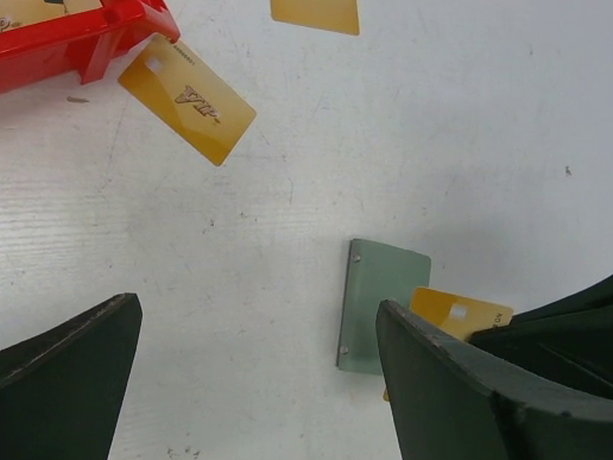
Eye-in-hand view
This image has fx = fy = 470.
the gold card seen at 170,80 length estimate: 8.4 cm
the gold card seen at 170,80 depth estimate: 31.1 cm
